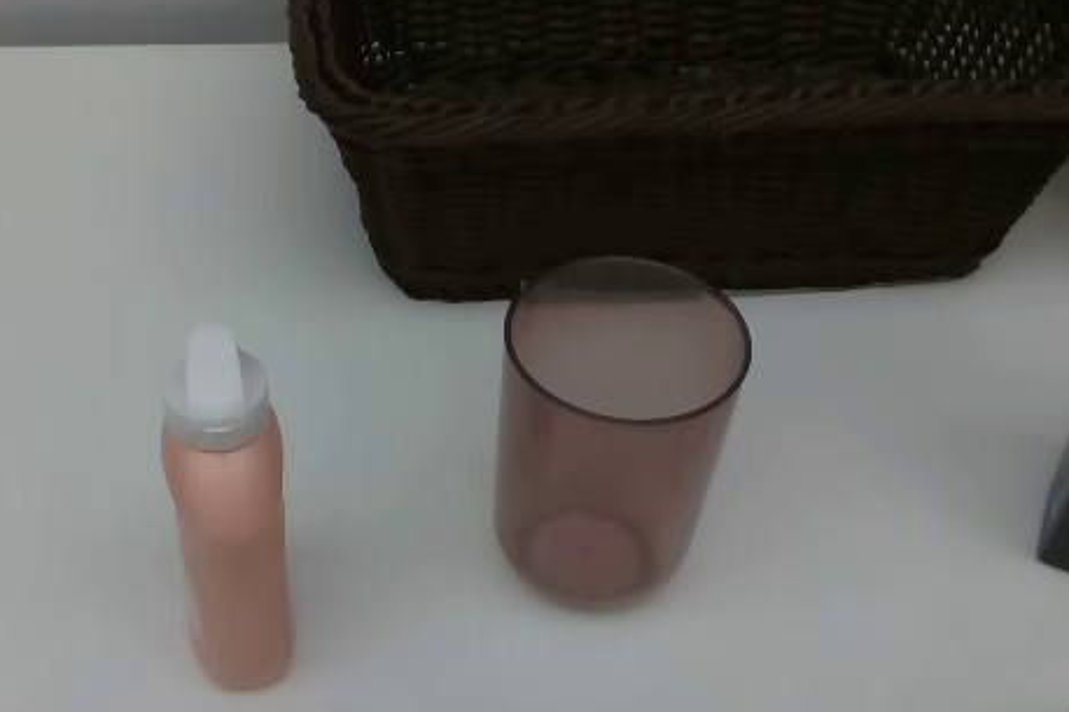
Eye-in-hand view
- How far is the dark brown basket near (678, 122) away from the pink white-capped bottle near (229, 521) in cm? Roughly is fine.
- The dark brown basket and the pink white-capped bottle are 20 centimeters apart.
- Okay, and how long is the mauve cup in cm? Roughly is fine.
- In the real world, the longest dimension of the mauve cup is about 11 centimeters.
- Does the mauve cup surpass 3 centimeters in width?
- yep
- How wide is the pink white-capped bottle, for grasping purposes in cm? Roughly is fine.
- The true width of the pink white-capped bottle is 3 centimeters.
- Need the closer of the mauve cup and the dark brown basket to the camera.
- Of the mauve cup and the dark brown basket, the lower depth value goes to the mauve cup.
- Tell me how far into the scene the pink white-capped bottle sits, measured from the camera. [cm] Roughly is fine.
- The pink white-capped bottle sits 38 centimeters from the camera.
